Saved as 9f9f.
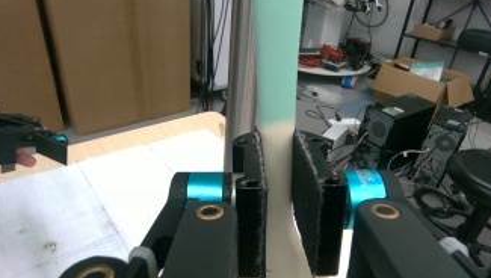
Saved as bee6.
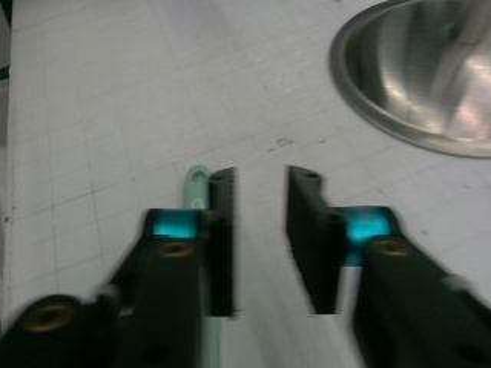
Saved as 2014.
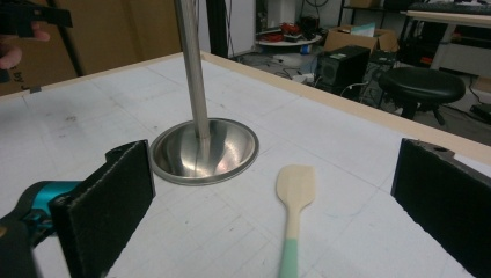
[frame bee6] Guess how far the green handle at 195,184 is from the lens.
~0.18 m
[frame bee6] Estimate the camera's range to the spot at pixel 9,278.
~0.16 m
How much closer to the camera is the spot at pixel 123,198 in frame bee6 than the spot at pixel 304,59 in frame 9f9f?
2.91 m
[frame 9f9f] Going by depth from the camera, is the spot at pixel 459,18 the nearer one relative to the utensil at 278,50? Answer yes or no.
no
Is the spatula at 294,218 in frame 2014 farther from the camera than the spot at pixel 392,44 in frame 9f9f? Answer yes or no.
no
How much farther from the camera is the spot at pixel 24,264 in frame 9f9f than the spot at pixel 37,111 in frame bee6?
0.16 m
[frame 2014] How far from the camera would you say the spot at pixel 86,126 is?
~0.40 m
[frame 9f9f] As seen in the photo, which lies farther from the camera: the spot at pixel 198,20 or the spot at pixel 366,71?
the spot at pixel 366,71
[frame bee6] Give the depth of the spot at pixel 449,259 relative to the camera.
~0.15 m
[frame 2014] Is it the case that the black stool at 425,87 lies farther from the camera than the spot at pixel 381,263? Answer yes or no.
yes
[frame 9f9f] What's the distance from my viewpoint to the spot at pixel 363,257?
~0.07 m
